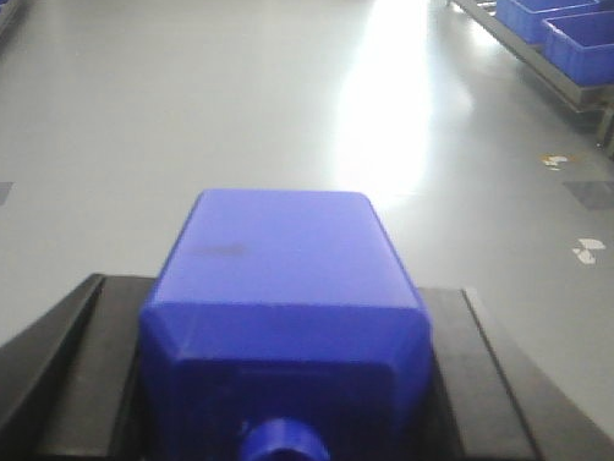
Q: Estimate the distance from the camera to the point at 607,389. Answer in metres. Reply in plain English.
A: 1.46m or so.
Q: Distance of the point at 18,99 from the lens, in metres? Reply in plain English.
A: Approximately 2.35m.
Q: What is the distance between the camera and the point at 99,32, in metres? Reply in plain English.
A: The point at 99,32 sits about 3.00m away.
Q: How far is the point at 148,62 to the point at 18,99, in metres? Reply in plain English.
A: About 0.63m apart.
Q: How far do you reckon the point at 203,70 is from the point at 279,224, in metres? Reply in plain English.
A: Around 2.75m, point to point.
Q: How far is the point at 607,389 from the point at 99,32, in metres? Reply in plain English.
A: 2.71m or so.
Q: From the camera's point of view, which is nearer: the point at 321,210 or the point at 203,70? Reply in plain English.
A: the point at 321,210
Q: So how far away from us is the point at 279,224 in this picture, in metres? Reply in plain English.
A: Roughly 0.11m.
